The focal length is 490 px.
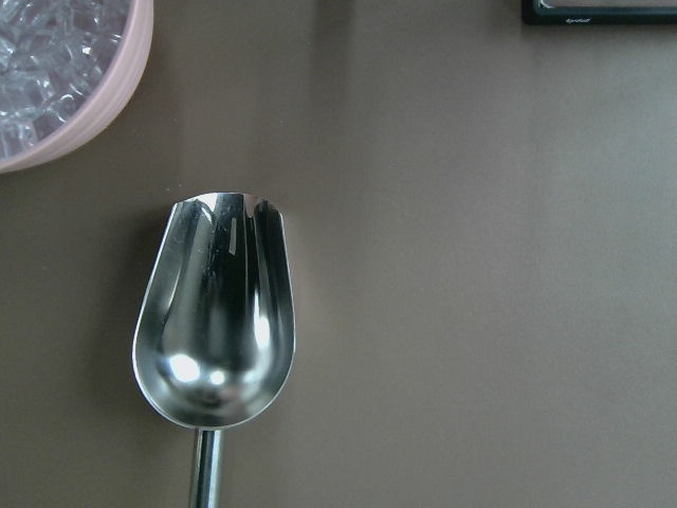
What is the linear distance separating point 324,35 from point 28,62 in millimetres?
179

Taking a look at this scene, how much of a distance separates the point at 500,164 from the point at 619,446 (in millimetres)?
216

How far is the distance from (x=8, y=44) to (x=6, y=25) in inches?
0.48

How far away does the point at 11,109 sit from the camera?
263mm

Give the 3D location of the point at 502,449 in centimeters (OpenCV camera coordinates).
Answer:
(11.5, 13.8, 34.4)

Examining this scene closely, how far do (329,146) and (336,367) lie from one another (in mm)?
152

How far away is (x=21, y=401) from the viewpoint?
13.14 inches

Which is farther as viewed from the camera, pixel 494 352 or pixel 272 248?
pixel 494 352

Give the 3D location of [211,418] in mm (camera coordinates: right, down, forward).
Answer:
(-78, 100, 295)

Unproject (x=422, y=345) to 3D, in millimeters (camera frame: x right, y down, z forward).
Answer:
(57, 65, 340)

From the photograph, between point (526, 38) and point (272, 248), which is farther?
point (526, 38)

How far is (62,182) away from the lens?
1.082 ft

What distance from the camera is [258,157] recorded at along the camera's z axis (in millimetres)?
332

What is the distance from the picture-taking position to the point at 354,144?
0.334 meters

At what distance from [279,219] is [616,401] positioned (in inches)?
10.52

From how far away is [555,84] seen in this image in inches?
13.21

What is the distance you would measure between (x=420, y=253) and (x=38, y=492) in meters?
0.311

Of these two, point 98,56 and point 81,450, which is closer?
point 98,56

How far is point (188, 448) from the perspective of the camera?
338 mm

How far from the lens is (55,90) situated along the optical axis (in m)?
0.266

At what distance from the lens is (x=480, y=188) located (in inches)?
13.26
